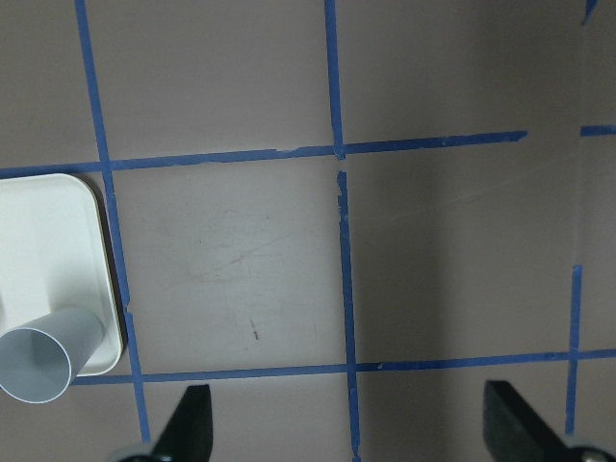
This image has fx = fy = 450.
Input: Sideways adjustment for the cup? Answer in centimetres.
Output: Left by 29.1 cm.
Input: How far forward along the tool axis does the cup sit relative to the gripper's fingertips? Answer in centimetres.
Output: 29.3 cm.
